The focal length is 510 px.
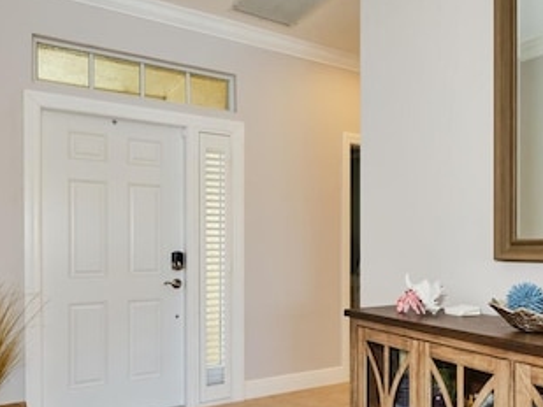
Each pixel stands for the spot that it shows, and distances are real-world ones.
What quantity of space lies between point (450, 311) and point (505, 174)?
22.9 inches

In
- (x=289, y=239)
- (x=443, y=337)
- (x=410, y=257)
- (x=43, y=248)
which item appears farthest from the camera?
(x=289, y=239)

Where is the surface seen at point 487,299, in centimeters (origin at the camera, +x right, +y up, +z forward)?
(88, -39, 197)

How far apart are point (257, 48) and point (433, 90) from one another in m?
1.95

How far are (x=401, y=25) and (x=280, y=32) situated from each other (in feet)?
5.05

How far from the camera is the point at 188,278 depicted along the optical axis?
3629mm

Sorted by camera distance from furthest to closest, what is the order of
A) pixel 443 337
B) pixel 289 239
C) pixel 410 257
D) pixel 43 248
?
pixel 289 239 → pixel 43 248 → pixel 410 257 → pixel 443 337

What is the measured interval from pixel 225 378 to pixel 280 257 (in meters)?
0.99

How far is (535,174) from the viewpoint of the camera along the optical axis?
6.12 feet

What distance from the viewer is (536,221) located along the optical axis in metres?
1.82

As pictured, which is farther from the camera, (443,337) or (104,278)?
(104,278)

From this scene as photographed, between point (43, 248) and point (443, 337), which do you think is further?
point (43, 248)

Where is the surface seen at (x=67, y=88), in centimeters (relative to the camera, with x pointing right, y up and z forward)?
(-123, 69, 339)

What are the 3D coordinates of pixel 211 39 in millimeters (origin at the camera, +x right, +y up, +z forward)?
(-401, 1150, 3850)

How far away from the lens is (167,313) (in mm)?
3600

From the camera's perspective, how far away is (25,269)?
3.18 m

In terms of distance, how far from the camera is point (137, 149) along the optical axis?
359 cm

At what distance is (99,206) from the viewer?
3.44 meters

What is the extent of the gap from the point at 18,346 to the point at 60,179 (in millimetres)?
1027

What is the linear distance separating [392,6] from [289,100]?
4.98 feet

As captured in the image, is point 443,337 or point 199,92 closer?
point 443,337

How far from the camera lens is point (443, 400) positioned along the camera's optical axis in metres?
1.65

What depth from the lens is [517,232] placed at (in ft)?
6.16
